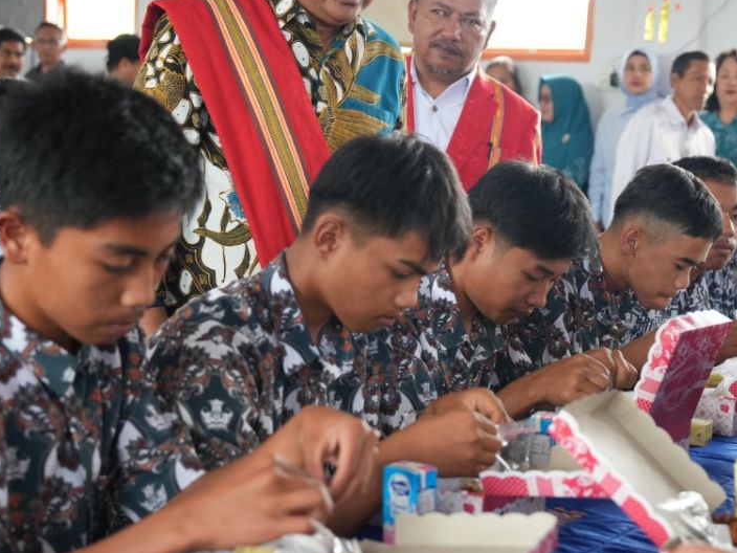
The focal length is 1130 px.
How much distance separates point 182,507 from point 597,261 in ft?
5.70

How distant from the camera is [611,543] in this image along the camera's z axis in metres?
1.54

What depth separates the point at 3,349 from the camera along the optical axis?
1.27 m

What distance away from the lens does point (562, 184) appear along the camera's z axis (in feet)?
7.31

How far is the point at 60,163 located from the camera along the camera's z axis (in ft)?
4.18

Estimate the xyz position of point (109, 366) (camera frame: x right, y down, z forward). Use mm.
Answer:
(-312, 108, 1401)

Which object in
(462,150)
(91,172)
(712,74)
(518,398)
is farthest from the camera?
(712,74)

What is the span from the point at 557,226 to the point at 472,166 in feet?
3.18

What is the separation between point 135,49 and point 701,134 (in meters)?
2.87

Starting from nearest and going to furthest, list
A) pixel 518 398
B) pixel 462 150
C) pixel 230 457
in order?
pixel 230 457 → pixel 518 398 → pixel 462 150

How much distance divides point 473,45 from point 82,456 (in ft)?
6.53

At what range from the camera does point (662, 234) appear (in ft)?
8.48

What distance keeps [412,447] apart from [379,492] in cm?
8

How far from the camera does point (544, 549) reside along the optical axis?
3.90ft

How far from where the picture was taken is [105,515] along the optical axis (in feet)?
4.74

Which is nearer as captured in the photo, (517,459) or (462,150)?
(517,459)

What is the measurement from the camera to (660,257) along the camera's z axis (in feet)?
8.53

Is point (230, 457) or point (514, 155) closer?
point (230, 457)

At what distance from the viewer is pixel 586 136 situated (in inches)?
275

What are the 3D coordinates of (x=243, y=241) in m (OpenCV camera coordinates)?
(-0.24, -0.07, 2.23)

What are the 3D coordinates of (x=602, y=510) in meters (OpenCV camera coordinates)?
(0.35, 0.35, 1.69)

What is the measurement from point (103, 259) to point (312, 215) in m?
0.51

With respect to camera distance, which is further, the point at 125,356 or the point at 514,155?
the point at 514,155
